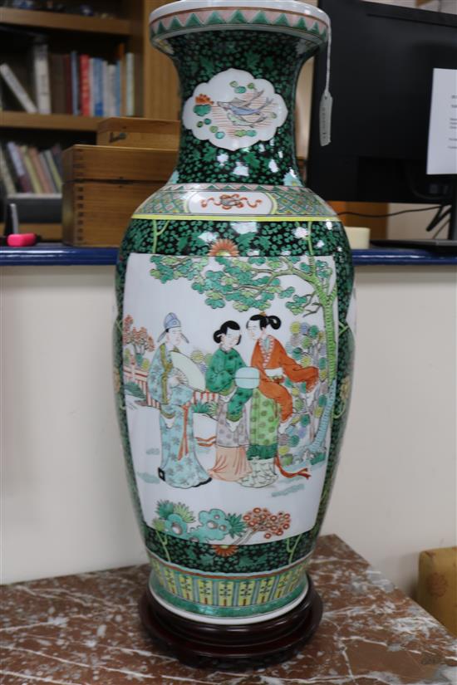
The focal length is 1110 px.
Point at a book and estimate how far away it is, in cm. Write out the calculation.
Position in the image: (122, 77)
Endpoints: (120, 43), (123, 115)
Apparent span = √((123 − 120)² + (115 − 43)²) = 72 px
Real span ≈ 21.0 cm
Depth = focal length × real span ÷ apparent span = 1110 × 21.0 ÷ 72 = 323.8 cm
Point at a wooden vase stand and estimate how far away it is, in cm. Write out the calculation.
Position in the image: (233, 637)
Endpoints: (151, 635), (312, 633)
Apparent span = √((312 − 151)² + (635 − 633)²) = 161 px
Real span ≈ 19.9 cm
Depth = focal length × real span ÷ apparent span = 1110 × 19.9 ÷ 161 = 137.2 cm
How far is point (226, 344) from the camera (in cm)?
125.4
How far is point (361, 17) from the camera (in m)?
1.620
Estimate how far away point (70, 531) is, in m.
1.604
